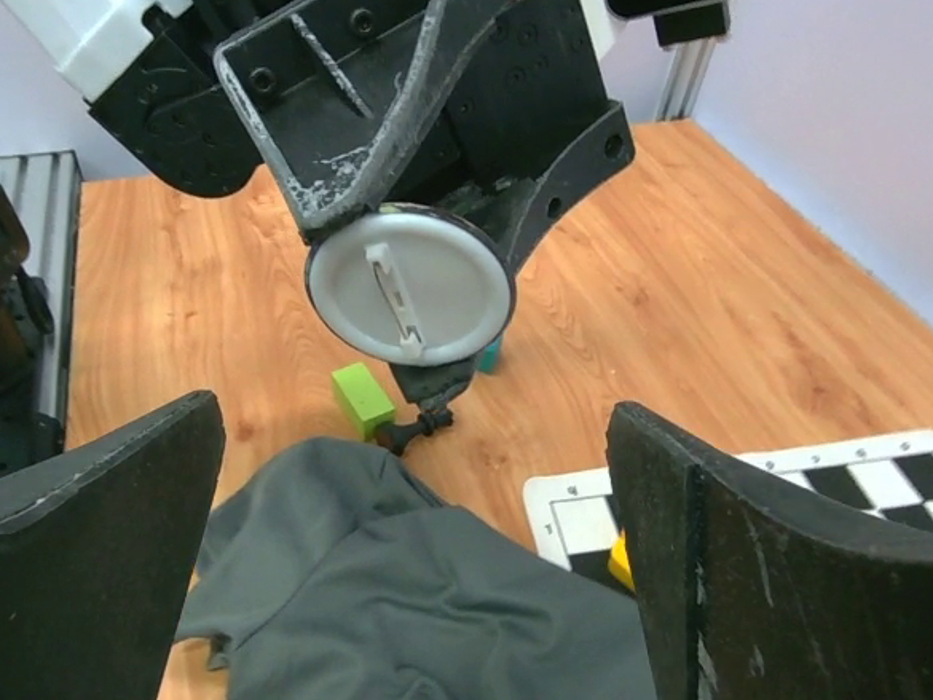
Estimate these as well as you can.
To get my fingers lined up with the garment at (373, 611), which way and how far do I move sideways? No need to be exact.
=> 0.03 meters to the left
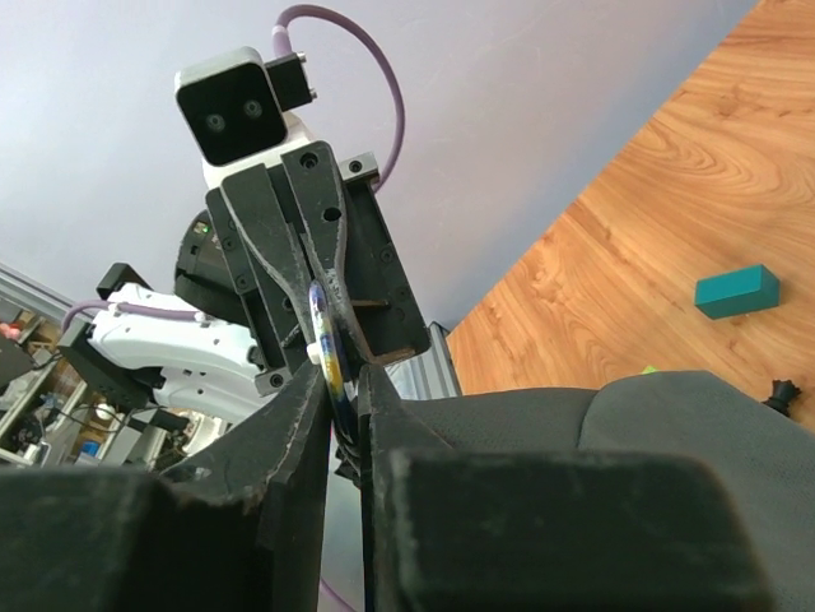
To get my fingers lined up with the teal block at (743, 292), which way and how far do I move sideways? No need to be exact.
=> 0.29 meters to the right
